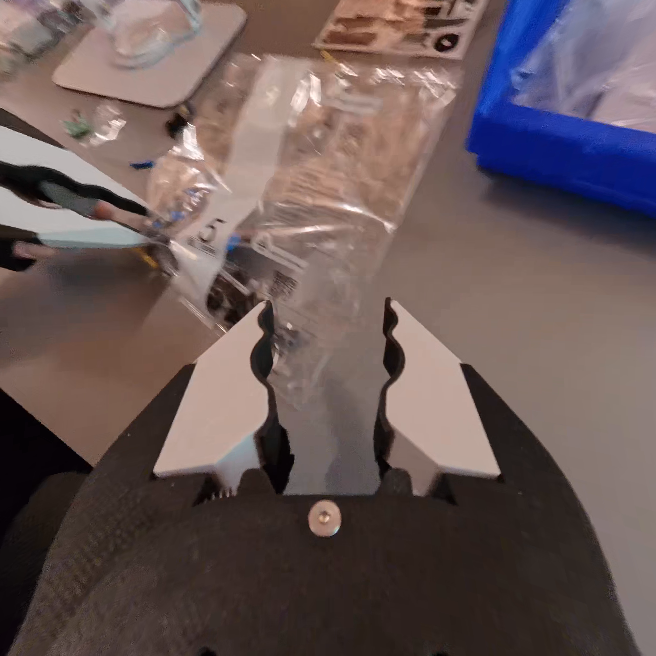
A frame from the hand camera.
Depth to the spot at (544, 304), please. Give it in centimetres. Approximately 17.5 centimetres.
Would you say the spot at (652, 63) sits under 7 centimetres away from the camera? No.
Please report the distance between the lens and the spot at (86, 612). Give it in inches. Approximately 1.5 inches.
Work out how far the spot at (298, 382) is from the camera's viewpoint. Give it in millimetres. Approximately 188 millimetres.
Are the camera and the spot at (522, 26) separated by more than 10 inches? No.
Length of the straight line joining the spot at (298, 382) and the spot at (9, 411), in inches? Approximately 9.9 inches.
